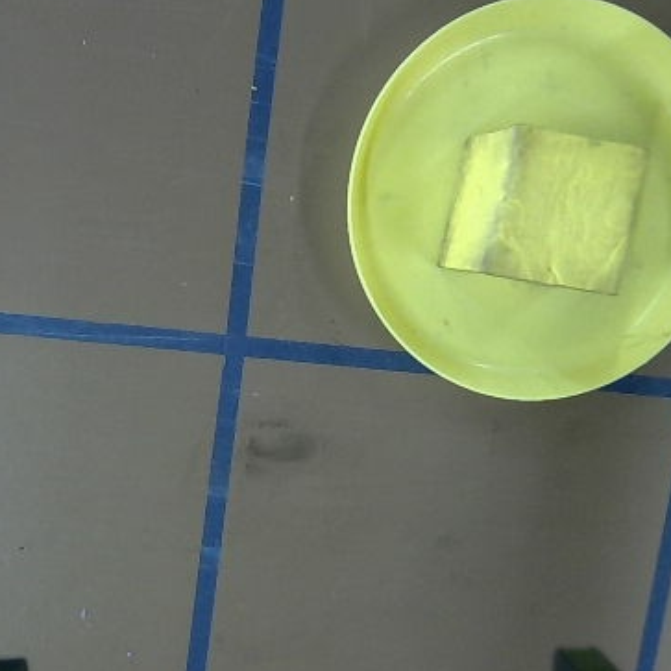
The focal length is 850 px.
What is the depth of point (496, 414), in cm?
42.5
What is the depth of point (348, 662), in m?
0.438
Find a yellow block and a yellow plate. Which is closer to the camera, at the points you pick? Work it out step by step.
Yellow block: at (546, 198), depth ≈ 35.0 cm
Yellow plate: at (568, 63), depth ≈ 40.0 cm
Depths: 35.0 < 40.0
Closer to the camera: yellow block
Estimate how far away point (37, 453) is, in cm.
41.0
